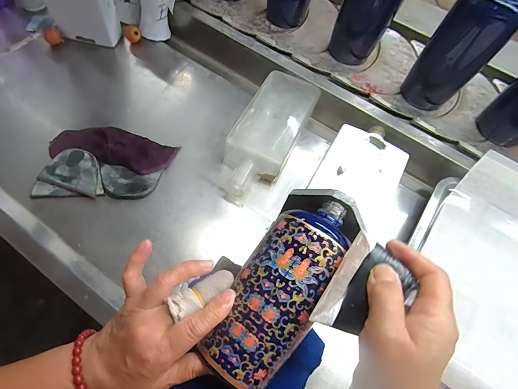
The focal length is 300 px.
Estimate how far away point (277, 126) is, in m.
0.43
